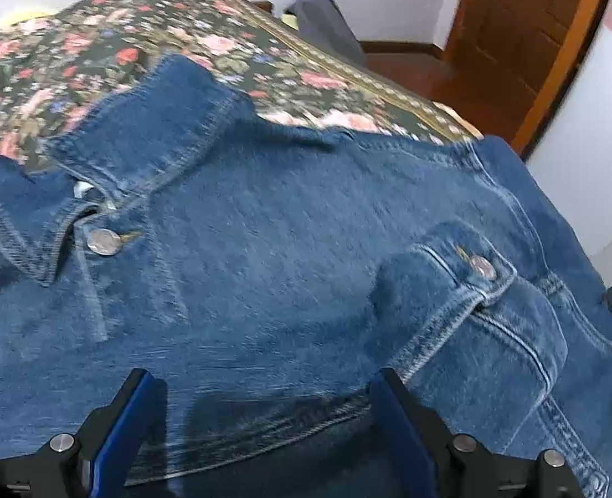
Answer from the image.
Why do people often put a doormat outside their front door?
People use a doormat to wipe dirt and water off their shoes before going inside.
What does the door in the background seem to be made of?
The door seems to be made of wood.
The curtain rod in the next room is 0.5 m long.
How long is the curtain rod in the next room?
The curtain rod in the next room is 0.5 m long.
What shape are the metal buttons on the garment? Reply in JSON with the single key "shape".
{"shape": "round"}
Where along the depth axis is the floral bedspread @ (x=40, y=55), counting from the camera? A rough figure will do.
approx. 33 centimeters
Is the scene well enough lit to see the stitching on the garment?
Yes, the light is bright enough for the stitching to be seen clearly.
